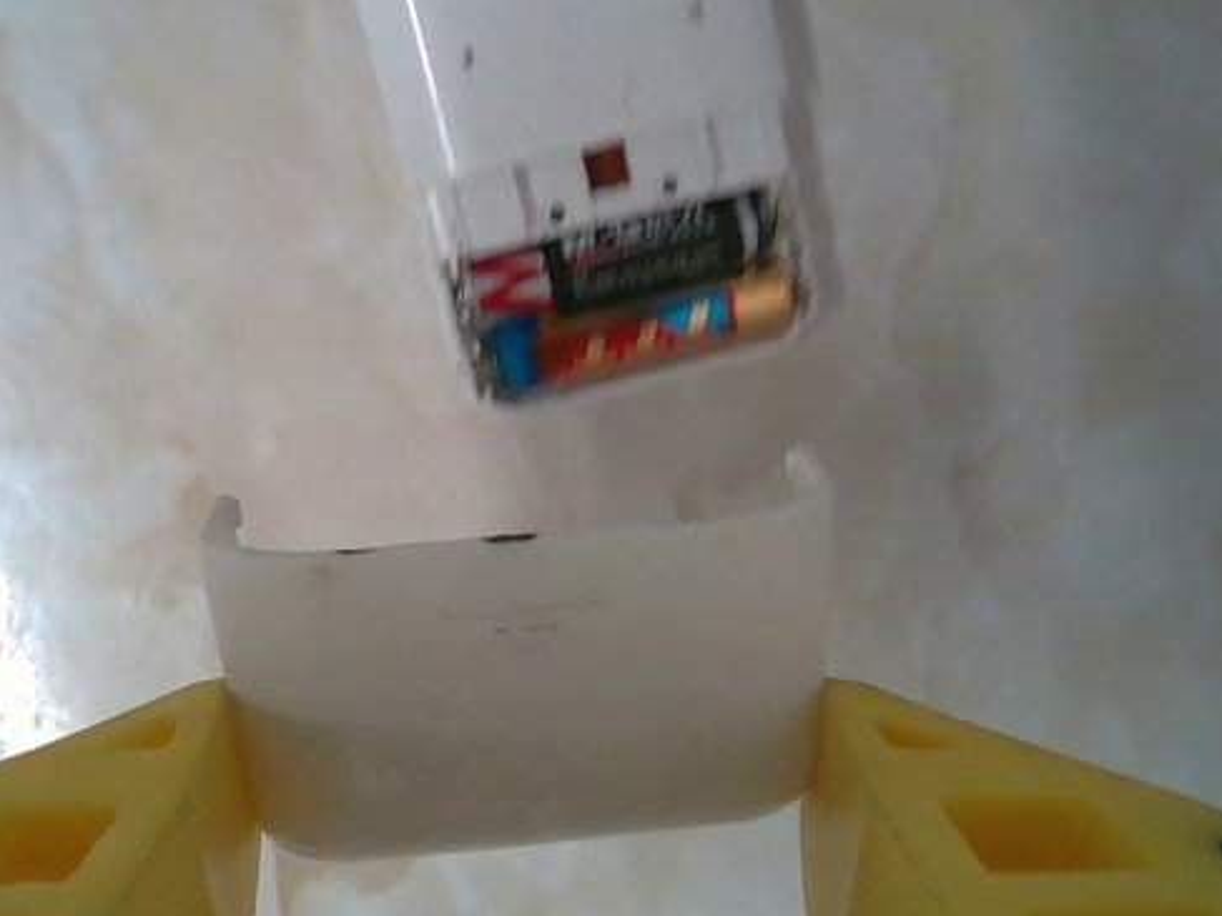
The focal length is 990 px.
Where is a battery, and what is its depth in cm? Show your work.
Location: (603, 269)
Endpoints: (475, 300), (770, 227)
Span in pixels = √((770 − 475)² + (300 − 227)²) = 304 px
Physical span ≈ 4.2 cm
Depth = focal length × physical span ÷ span in pixels = 990 × 4.2 ÷ 304 = 13.7 cm
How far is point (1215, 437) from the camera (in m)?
0.16
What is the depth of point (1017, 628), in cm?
16.5
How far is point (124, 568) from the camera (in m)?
0.15
